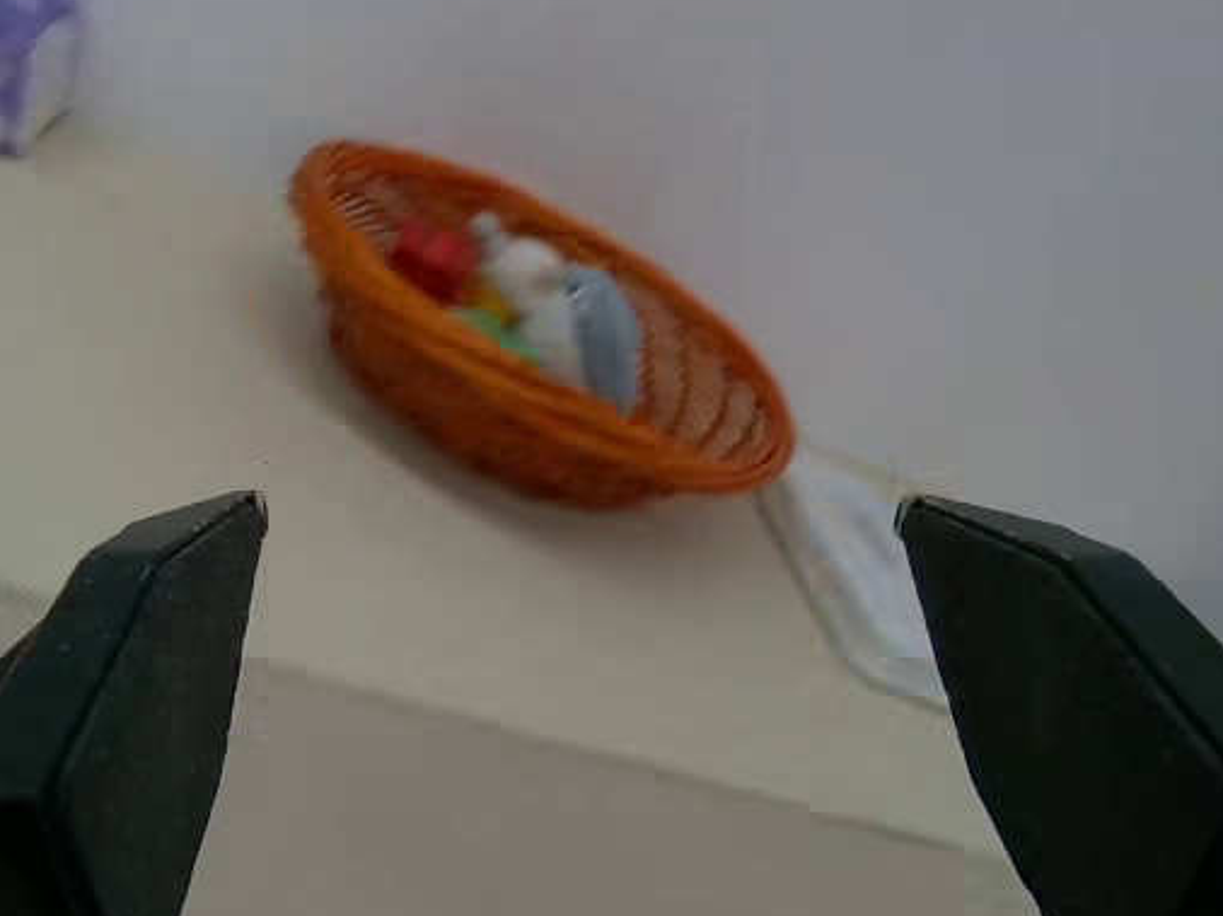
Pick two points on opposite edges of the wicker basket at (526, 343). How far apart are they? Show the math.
True size ≈ 24.6 cm
Opposite edges: (301, 224), (775, 475)
Apparent size = √((775 - 301)² + (475 - 224)²) = 536 px
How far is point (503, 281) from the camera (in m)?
0.45
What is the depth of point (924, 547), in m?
0.10
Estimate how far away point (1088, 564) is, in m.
0.07
